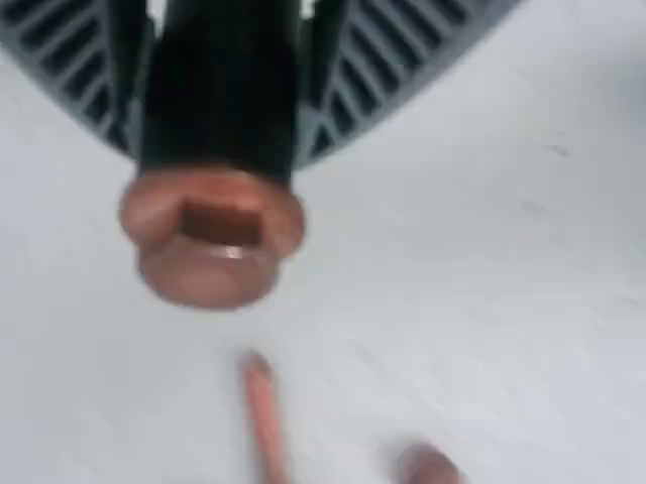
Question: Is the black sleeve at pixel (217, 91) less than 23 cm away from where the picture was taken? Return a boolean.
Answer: true

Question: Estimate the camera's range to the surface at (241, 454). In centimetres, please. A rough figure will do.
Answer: 22 cm

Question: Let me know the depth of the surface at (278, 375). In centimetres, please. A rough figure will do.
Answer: 24 cm

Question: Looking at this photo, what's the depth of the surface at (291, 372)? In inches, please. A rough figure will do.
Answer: 9 in

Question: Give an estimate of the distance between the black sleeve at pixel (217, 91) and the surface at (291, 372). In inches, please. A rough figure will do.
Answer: 7 in

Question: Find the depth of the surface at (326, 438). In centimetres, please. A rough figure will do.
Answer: 22 cm

